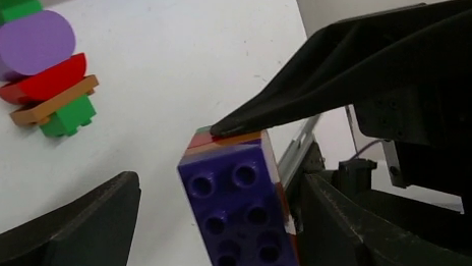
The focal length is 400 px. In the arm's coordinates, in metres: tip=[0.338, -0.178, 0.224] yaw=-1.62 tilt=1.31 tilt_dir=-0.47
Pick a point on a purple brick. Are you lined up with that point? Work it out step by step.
Purple brick: at (230, 187)
Where the gripper would land, going straight down: (218, 182)
Error right in the picture ≈ -0.002 m
Error up in the picture ≈ -0.002 m
Picture right, in the arm's axes = (cos(yaw), sin(yaw)) = (cos(-1.62), sin(-1.62)) = (-0.049, -0.999)
Picture up, in the arm's axes = (-sin(yaw), cos(yaw)) = (0.999, -0.049)
Move = error right × picture right + error up × picture up = -0.002 × (-0.049, -0.999) + (-0.002) × (0.999, -0.049) = (-0.002, 0.002) m
New position = tip + move = (0.338, -0.178) + (-0.002, 0.002) = (0.336, -0.176) m
Distance to move = √((-0.002)² + 0.002²) = 0.003 m
Lined up (within 0.02 m)? 0.003 < 0.02, so yes
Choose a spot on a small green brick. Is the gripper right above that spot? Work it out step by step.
Small green brick: at (10, 5)
Where the gripper would land, going straight down: (218, 182)
Error right in the picture ≈ 0.001 m
Error up in the picture ≈ 0.129 m
Picture right, in the arm's axes = (cos(yaw), sin(yaw)) = (cos(-1.62), sin(-1.62)) = (-0.049, -0.999)
Picture up, in the arm's axes = (-sin(yaw), cos(yaw)) = (0.999, -0.049)
Move = error right × picture right + error up × picture up = 0.001 × (-0.049, -0.999) + 0.129 × (0.999, -0.049) = (0.129, -0.007) m
New position = tip + move = (0.338, -0.178) + (0.129, -0.007) = (0.467, -0.185) m
Distance to move = √(0.129² + (-0.007)²) = 0.129 m
Lined up (within 0.02 m)? 0.129 ≥ 0.02, so no
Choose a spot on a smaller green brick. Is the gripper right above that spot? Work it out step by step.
Smaller green brick: at (75, 115)
Where the gripper would land, going straight down: (218, 182)
Error right in the picture ≈ 0.060 m (as if seen from straight overhead; perspective puts the point's pixel left of the landing spot)
Error up in the picture ≈ 0.064 m
Picture right, in the arm's axes = (cos(yaw), sin(yaw)) = (cos(-1.62), sin(-1.62)) = (-0.049, -0.999)
Picture up, in the arm's axes = (-sin(yaw), cos(yaw)) = (0.999, -0.049)
Move = error right × picture right + error up × picture up = 0.060 × (-0.049, -0.999) + 0.064 × (0.999, -0.049) = (0.061, -0.063) m
New position = tip + move = (0.338, -0.178) + (0.061, -0.063) = (0.399, -0.241) m
Distance to move = √(0.061² + (-0.063)²) = 0.088 m
Lined up (within 0.02 m)? 0.088 ≥ 0.02, so no
